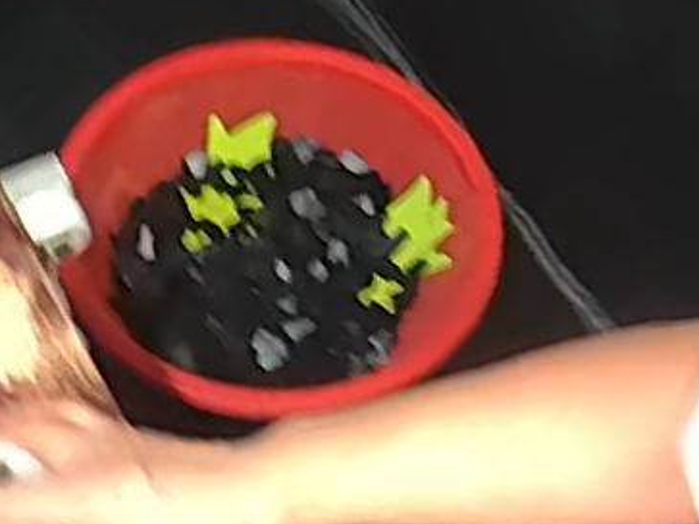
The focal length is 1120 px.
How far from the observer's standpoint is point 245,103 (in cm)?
115.5

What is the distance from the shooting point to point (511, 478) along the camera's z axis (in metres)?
0.467

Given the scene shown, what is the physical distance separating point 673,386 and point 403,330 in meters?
0.658

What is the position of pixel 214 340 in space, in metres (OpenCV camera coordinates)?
(-0.125, 0.072, 1.029)

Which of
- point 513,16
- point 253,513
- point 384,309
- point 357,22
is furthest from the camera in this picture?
point 513,16

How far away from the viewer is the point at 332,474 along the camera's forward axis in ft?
1.544

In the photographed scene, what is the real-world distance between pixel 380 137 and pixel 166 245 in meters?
0.242

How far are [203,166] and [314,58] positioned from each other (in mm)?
159

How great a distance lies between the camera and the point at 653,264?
1791 mm

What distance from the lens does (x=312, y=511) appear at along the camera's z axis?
0.467 m

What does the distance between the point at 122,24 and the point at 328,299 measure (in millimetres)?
490

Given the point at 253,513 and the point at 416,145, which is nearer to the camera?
the point at 253,513

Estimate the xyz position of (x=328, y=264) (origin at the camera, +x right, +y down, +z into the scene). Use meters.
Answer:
(-0.021, 0.003, 1.085)

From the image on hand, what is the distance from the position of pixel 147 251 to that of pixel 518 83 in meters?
0.874

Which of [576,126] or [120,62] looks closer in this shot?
[120,62]

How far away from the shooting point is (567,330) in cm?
117.5

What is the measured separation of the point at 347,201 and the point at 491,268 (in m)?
0.231

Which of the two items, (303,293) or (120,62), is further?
(120,62)

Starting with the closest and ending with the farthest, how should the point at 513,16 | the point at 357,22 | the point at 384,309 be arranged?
1. the point at 384,309
2. the point at 357,22
3. the point at 513,16

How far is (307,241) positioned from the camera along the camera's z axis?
3.583 ft

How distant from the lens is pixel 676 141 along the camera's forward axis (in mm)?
1683

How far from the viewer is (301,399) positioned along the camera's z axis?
2.945 ft

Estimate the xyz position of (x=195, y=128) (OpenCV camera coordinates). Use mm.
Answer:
(-160, -139, 1148)
